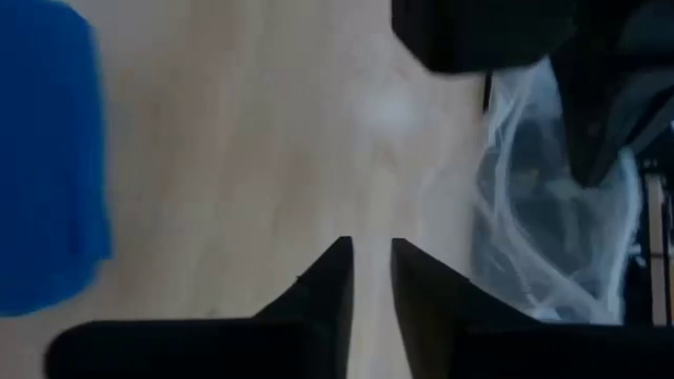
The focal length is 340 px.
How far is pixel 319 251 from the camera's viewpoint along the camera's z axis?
0.267m

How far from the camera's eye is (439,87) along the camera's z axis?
405 millimetres

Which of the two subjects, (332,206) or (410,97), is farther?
(410,97)

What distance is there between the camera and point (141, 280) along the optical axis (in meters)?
0.181

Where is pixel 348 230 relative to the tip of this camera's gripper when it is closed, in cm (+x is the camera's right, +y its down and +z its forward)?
(-0.3, 1.4, 18.0)

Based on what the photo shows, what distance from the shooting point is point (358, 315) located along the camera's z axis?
0.293 metres

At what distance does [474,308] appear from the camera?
63 millimetres

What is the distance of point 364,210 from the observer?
305 mm

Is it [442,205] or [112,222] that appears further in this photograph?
[442,205]

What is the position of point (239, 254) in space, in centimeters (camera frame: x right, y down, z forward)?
(-6.4, 4.1, 22.1)

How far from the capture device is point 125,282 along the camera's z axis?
17.6cm

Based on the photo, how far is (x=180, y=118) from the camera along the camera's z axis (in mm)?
199

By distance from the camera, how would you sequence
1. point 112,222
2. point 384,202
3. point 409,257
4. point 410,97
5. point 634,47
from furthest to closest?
1. point 410,97
2. point 384,202
3. point 112,222
4. point 634,47
5. point 409,257

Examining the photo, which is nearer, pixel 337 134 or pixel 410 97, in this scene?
pixel 337 134

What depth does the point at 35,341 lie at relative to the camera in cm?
15.1

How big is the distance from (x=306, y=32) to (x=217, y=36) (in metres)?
0.077

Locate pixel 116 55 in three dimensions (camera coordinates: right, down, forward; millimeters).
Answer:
(-117, -71, 178)

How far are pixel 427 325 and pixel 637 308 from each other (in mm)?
2320

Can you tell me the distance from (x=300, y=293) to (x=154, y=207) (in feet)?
0.498

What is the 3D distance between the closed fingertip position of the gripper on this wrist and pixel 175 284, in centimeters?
13.7

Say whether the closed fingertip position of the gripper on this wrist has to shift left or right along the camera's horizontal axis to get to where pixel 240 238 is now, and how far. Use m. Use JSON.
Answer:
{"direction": "left", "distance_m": 0.074}

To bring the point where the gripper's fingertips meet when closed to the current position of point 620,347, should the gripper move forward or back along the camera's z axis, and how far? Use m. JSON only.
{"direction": "back", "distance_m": 0.073}

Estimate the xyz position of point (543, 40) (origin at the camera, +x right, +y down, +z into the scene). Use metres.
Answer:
(0.059, -0.044, 0.099)

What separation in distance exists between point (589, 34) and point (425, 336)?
11.8 cm

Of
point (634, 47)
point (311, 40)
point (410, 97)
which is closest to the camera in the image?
point (634, 47)

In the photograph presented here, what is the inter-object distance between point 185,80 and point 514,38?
176mm

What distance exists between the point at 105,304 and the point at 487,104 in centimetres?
48.7
